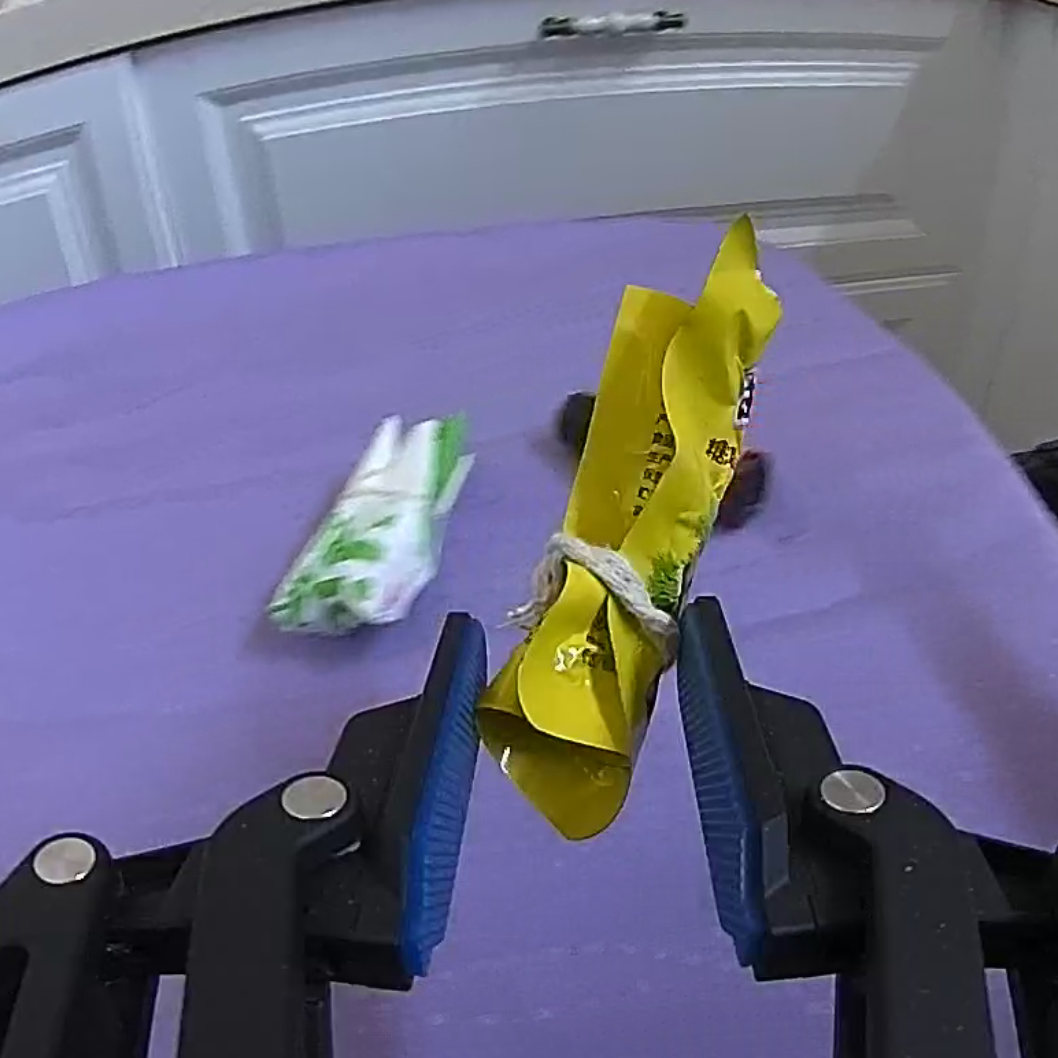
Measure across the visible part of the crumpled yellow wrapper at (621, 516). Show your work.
Real span ≈ 2.1 cm
Edges: (569, 499), (703, 544)
Apparent span = √((703 − 569)² + (544 − 499)²) = 141 px
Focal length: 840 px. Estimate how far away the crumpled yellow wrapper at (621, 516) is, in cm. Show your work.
Distance from the camera = focal length × real span ÷ apparent span = 840 × 2.1 ÷ 141 = 12.5 cm
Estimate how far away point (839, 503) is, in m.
0.258
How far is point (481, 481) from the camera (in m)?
0.275
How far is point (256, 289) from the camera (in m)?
0.391
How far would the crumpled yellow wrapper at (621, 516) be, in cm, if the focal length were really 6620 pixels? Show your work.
Distance from the camera = focal length × real span ÷ apparent span = 6620 × 2.1 ÷ 141 = 98.6 cm
